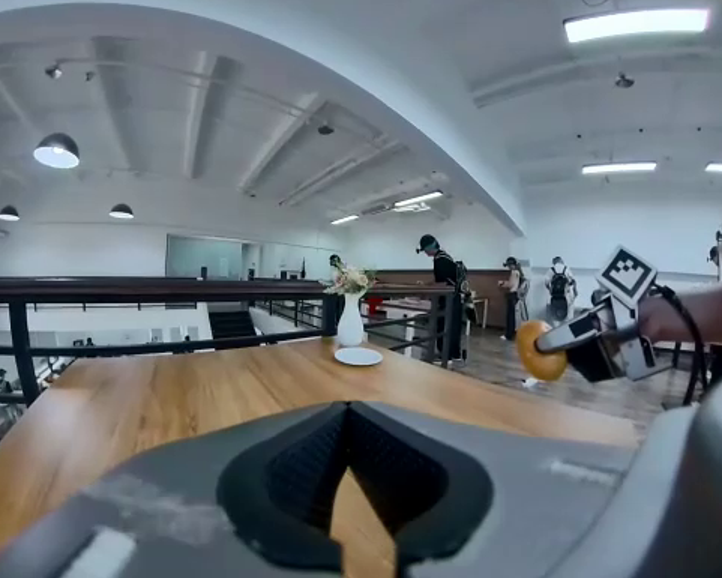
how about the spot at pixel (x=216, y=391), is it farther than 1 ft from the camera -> Yes.
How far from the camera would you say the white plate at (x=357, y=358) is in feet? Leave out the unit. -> 2.3
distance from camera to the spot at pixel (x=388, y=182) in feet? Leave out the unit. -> 16.4
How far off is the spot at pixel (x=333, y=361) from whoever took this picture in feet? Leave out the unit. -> 2.2
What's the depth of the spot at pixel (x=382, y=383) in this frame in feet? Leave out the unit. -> 1.8
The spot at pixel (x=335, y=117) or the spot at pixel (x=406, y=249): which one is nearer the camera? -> spot at pixel (x=335, y=117)
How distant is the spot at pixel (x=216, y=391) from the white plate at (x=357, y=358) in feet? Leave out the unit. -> 1.4
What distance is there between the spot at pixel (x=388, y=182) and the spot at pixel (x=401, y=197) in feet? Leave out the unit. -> 1.7
